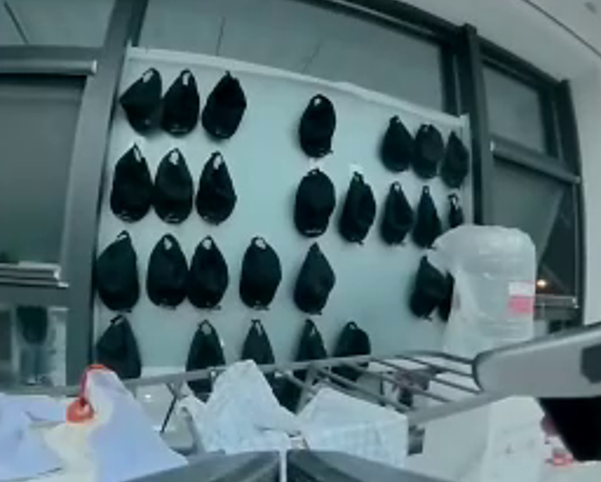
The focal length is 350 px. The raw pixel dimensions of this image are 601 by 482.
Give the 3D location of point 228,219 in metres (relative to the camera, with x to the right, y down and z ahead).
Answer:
(-0.270, -0.082, 1.324)

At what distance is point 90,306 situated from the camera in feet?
3.40

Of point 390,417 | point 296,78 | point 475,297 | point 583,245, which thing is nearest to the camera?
point 390,417

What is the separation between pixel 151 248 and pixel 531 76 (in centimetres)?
250.4

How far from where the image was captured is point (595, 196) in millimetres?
1870

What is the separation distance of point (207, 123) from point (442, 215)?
1.13m

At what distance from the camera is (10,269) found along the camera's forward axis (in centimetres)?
97.9

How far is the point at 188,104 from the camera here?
4.177ft

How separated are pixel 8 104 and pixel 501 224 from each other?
2350 mm

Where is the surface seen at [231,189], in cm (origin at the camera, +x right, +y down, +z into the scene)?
(-25.5, -19.4, 129.2)

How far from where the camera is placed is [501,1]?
5.148 feet

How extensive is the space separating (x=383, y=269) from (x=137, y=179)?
3.458 ft

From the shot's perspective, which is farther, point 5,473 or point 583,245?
point 583,245

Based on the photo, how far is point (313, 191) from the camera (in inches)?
53.33

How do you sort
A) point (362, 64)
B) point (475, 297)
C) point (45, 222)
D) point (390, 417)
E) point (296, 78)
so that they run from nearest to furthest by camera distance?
point (390, 417) < point (475, 297) < point (45, 222) < point (296, 78) < point (362, 64)

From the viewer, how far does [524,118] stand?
2068 millimetres

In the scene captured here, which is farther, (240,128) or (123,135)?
(240,128)

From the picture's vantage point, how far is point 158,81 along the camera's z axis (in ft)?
4.09

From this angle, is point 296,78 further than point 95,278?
Yes

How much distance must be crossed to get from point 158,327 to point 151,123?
754 mm

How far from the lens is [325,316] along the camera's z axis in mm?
1404

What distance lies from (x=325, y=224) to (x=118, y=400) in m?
1.02

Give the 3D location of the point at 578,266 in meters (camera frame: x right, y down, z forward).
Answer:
(1.726, 0.129, 1.898)
